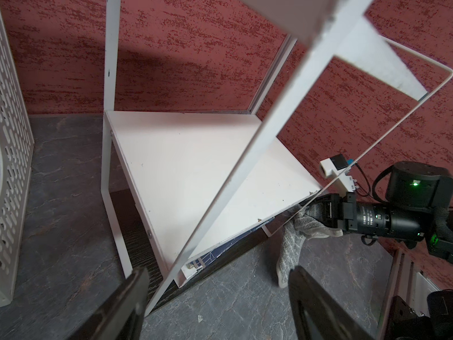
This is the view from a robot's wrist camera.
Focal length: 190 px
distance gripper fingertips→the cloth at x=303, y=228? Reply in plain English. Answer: The distance separating the cloth from the fingertips is 0.321 m.
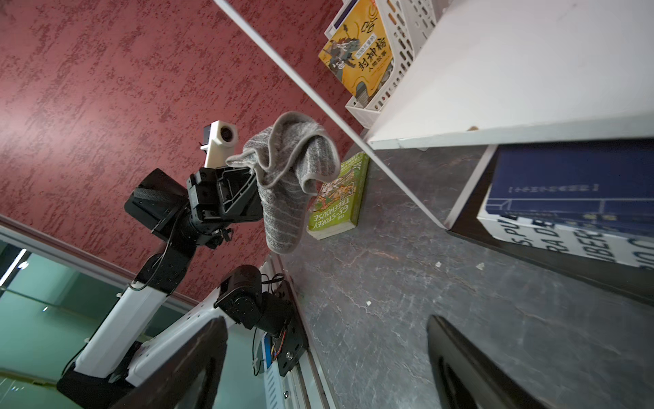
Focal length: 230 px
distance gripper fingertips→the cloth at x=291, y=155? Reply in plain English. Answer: The distance separating the cloth from the fingertips is 0.196 m.
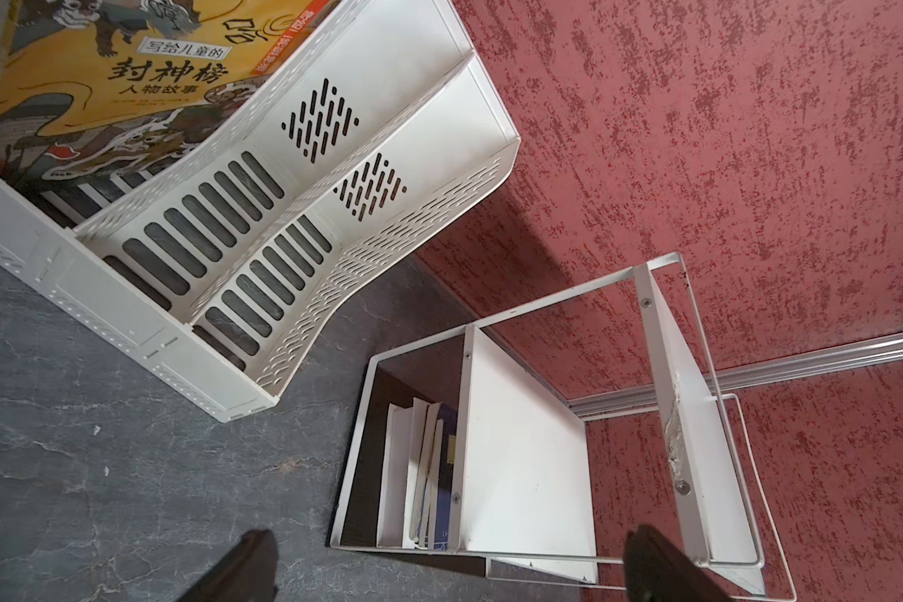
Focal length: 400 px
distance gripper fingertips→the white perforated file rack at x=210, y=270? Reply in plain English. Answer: The distance separating the white perforated file rack at x=210, y=270 from the fingertips is 0.384 m.
